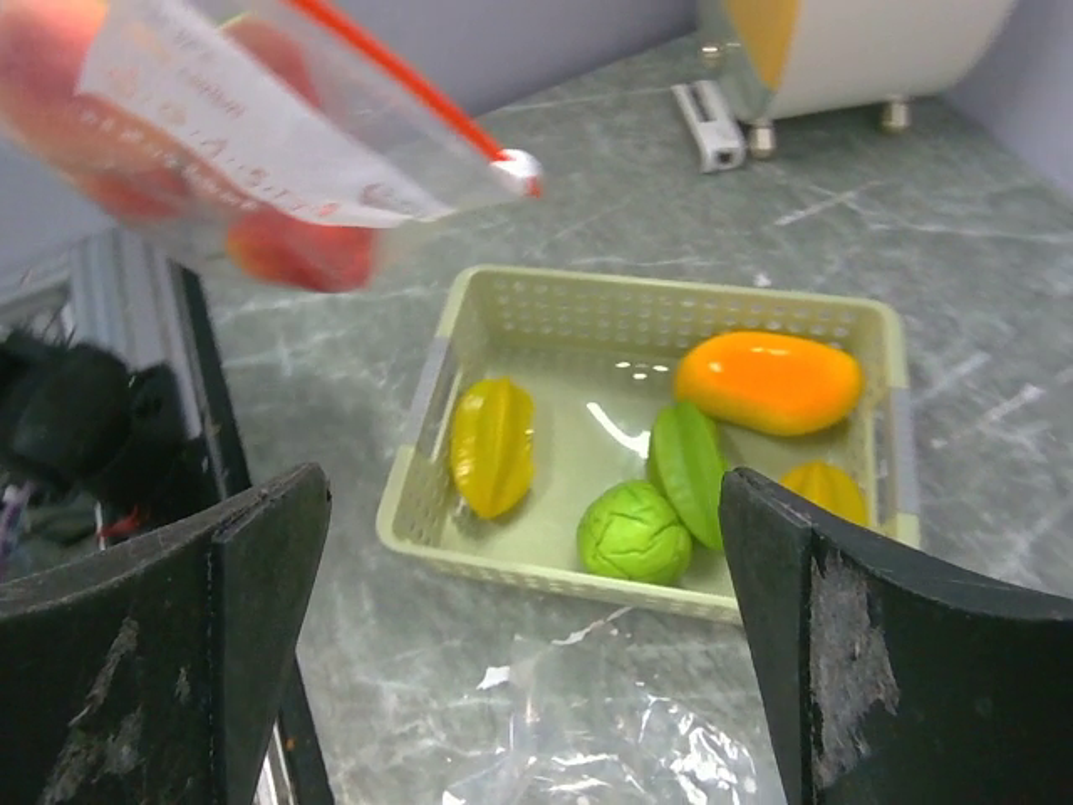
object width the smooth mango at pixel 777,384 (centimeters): 6.6
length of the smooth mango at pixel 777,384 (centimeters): 11.5
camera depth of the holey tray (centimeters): 51.1
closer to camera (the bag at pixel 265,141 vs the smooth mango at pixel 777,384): bag
